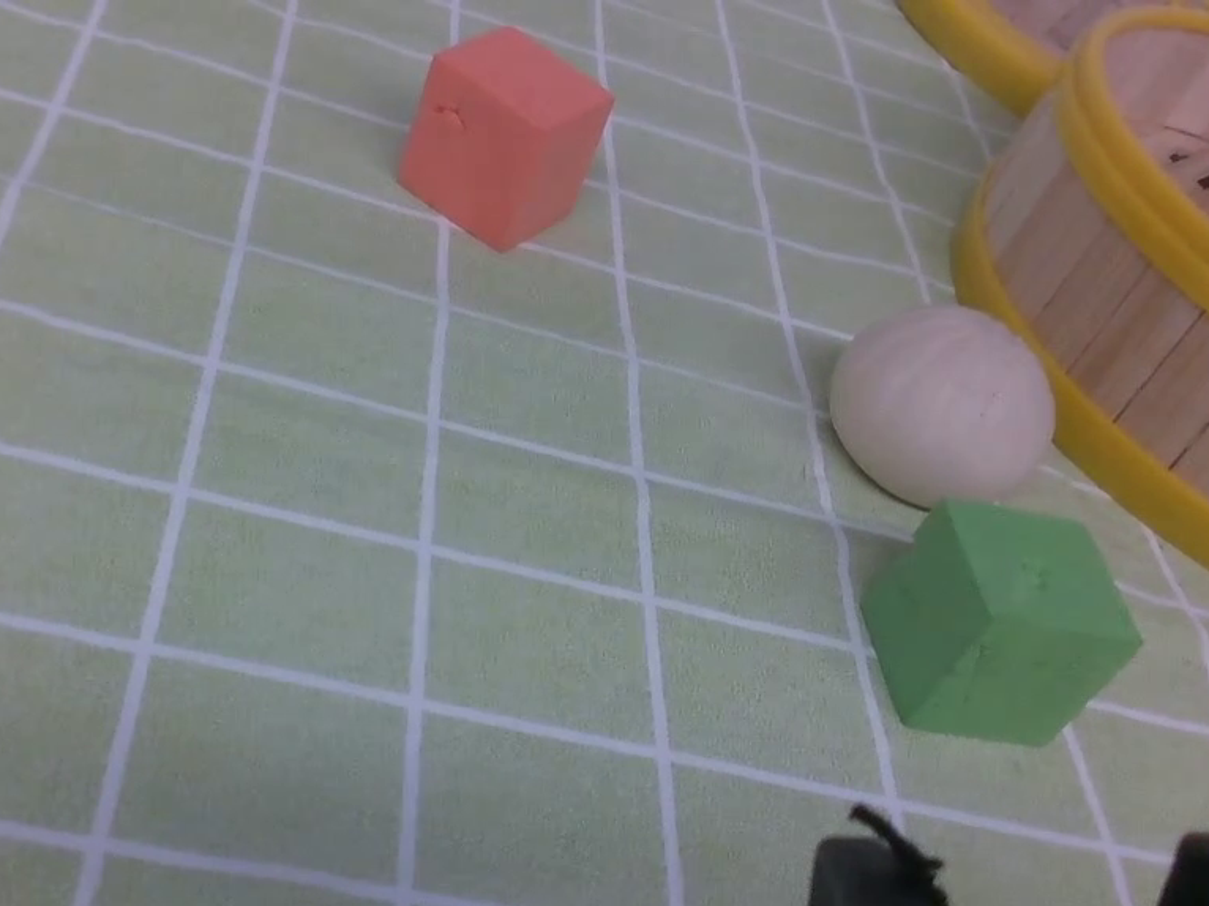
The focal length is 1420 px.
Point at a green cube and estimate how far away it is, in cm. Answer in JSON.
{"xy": [1004, 636], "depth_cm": 27.6}
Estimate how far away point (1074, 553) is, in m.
0.293
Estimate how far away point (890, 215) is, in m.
0.439
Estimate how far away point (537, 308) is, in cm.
34.8
